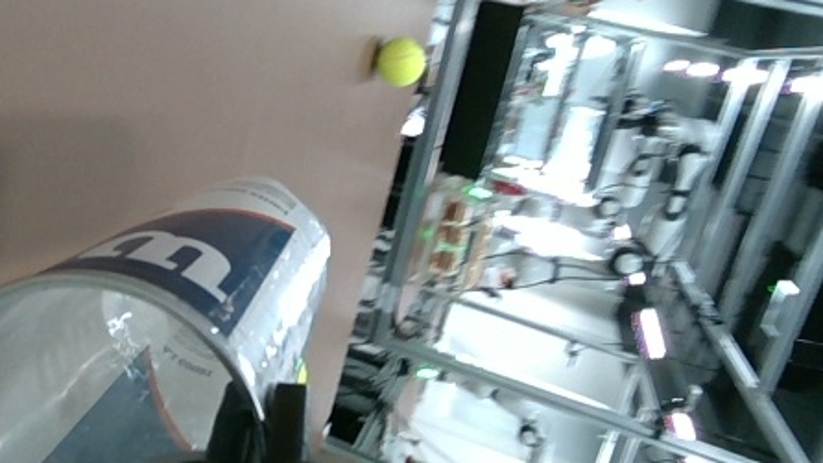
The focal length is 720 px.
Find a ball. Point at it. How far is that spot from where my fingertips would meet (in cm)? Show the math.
Where the fingertips would meet: pixel (265, 451), depth ≈ 16.4 cm
Ball: pixel (401, 61), depth ≈ 98.7 cm
Ahead = object depth - fingertip depth = 98.7 - 16.4 = 82.3 cm
Right of the fingertips ≈ 13.6 cm
Down from the fingertips ≈ -22.7 cm
Total distance = sqrt(ahead^2 + right^2 + down^2) = sqrt(82.3^2 + 13.6^2 + (-22.7)^2) = 86.4 cm
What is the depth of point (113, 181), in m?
0.445
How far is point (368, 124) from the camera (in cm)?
107.3
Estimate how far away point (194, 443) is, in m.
0.201
